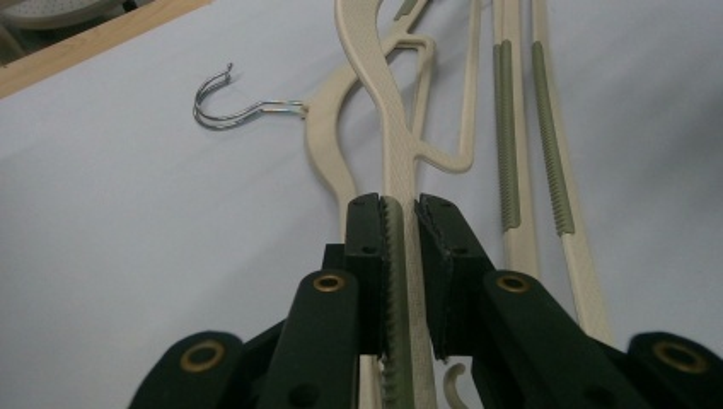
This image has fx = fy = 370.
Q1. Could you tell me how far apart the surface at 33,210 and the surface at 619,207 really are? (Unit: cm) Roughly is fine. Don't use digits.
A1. thirty-two centimetres

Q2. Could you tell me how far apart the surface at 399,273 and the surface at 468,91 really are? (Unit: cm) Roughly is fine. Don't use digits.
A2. eighteen centimetres

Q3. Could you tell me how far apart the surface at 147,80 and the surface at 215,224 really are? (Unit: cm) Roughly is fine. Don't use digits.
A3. fifteen centimetres

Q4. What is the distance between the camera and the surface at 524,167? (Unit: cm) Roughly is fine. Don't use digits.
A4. twenty centimetres

